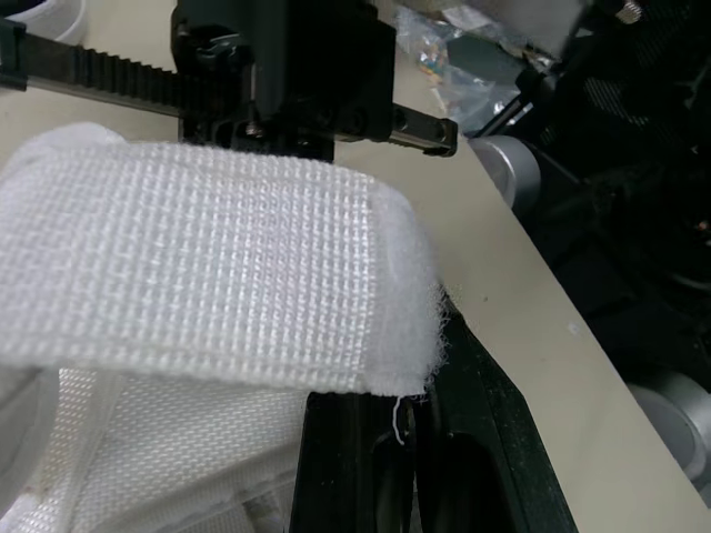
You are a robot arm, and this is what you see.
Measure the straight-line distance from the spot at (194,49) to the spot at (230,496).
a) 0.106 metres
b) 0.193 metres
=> a
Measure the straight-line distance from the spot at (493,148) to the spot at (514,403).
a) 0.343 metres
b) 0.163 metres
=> a
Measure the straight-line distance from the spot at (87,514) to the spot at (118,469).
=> 0.010 metres.
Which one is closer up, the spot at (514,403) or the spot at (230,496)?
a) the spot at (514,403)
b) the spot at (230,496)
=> a
